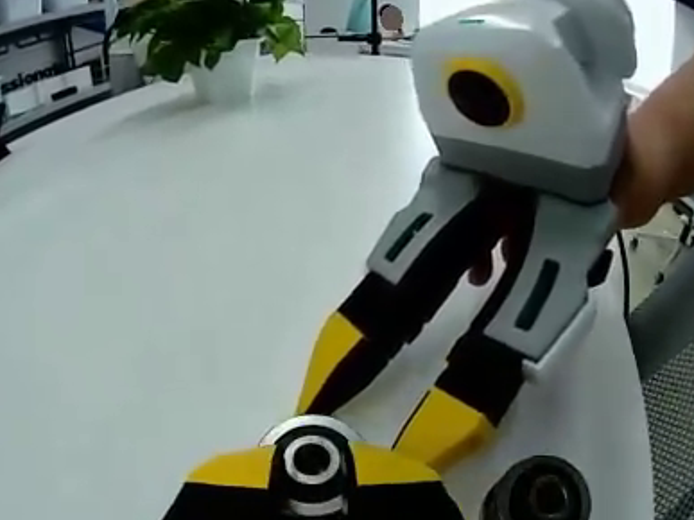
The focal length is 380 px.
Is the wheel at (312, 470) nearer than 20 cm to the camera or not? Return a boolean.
True

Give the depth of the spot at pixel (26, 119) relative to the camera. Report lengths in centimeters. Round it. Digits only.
140

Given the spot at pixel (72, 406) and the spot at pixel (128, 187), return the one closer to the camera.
spot at pixel (72, 406)

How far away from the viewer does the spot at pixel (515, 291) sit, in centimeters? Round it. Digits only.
12

